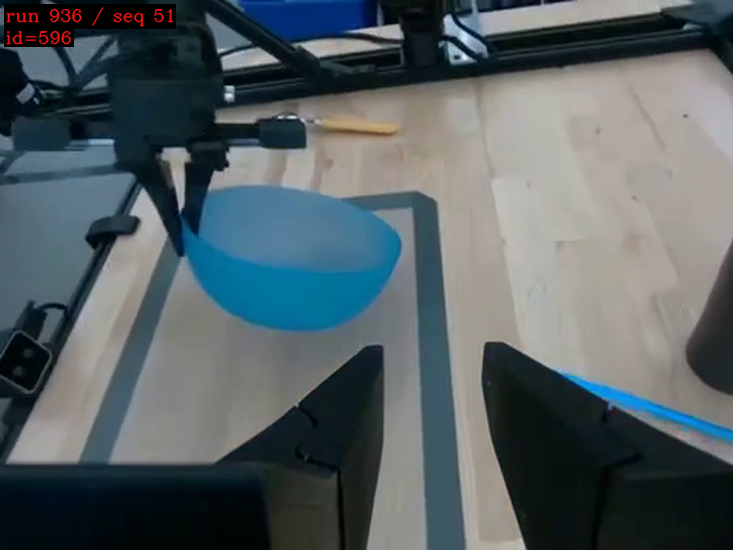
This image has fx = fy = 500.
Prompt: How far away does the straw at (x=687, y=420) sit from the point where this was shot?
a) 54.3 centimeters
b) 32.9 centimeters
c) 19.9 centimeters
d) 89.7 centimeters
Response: b) 32.9 centimeters

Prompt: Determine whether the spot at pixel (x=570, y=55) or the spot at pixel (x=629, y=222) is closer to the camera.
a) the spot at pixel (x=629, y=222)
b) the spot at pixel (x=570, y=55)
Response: a) the spot at pixel (x=629, y=222)

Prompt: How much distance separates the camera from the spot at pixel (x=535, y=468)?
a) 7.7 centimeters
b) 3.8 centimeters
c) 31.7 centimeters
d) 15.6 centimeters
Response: a) 7.7 centimeters

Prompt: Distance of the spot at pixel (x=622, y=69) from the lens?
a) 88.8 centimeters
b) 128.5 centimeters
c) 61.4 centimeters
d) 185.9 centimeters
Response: c) 61.4 centimeters

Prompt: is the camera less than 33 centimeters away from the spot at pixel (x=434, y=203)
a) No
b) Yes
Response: a) No

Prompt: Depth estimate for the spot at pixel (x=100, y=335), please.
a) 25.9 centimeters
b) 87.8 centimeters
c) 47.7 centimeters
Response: c) 47.7 centimeters

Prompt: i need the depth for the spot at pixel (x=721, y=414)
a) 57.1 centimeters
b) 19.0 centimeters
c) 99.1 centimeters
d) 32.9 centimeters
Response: d) 32.9 centimeters

